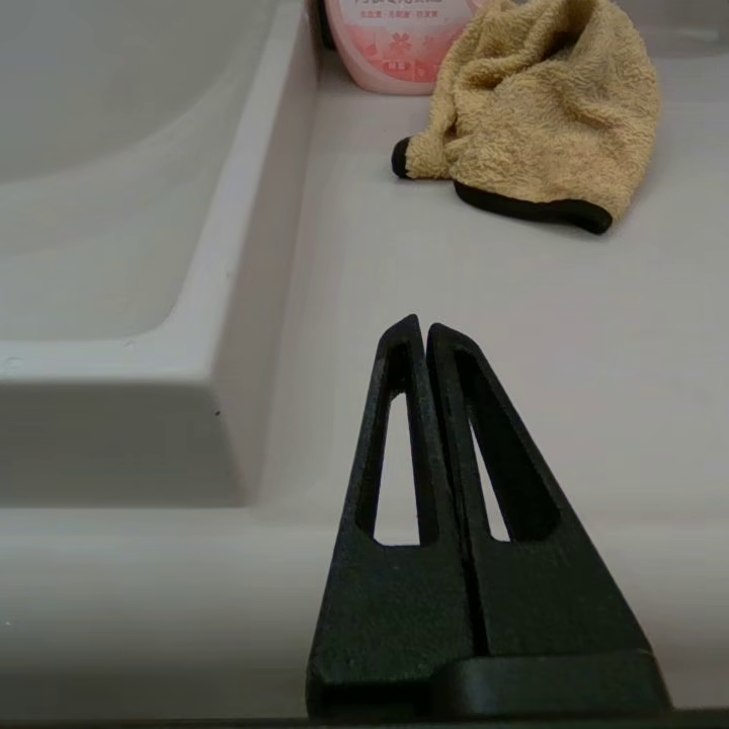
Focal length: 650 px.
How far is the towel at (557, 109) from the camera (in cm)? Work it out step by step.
Physical size ≈ 12.1 cm
Edges: (443, 64), (652, 146)
Size in pixels = √((652 - 443)² + (146 - 64)²) = 225 px
Distance = focal length × physical size / size in pixels = 650 × 12.1 / 225 = 35.0 cm
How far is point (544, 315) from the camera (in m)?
0.268
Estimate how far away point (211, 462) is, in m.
0.189
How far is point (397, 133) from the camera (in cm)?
37.6
